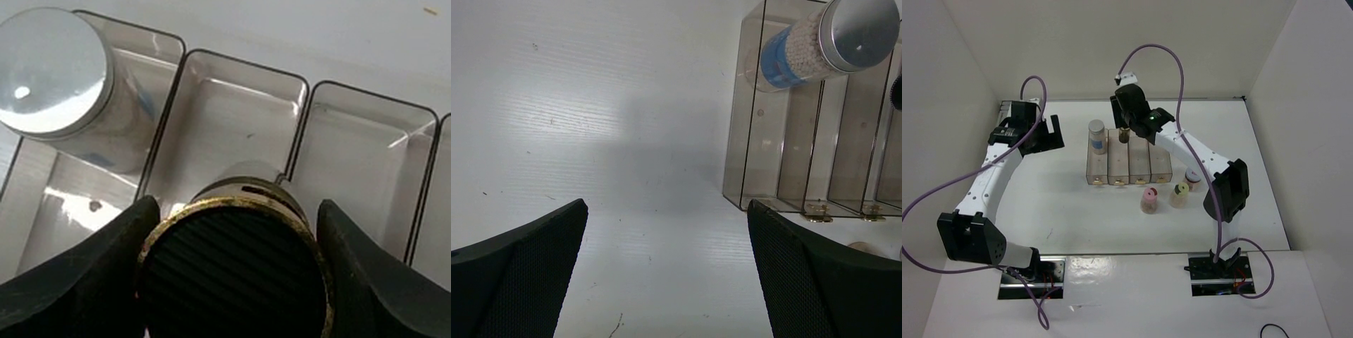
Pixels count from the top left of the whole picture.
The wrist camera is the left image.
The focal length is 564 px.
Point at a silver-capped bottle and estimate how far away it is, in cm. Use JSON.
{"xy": [46, 70], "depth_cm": 24.1}
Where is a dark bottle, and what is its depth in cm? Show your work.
Pixel: (235, 303)
Endpoints: (150, 334), (320, 252)
Size in the image = √((320 − 150)² + (334 − 252)²) = 189 px
True size ≈ 3.7 cm
Depth = focal length × true size ÷ size in the image = 564 × 3.7 ÷ 189 = 11.0 cm
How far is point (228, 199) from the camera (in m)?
0.110
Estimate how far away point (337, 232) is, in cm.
11.7
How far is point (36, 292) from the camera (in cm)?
8.6
